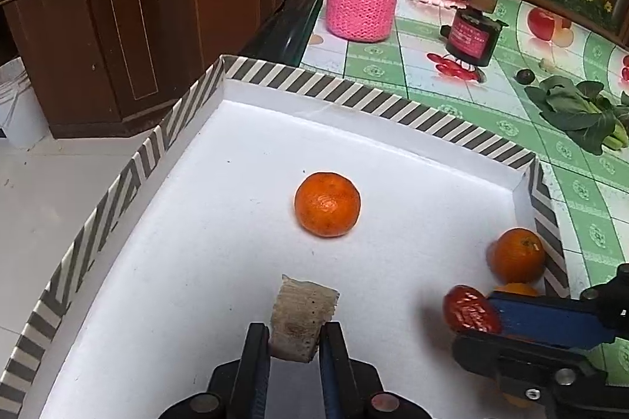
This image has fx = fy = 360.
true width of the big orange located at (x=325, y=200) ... 3.2cm
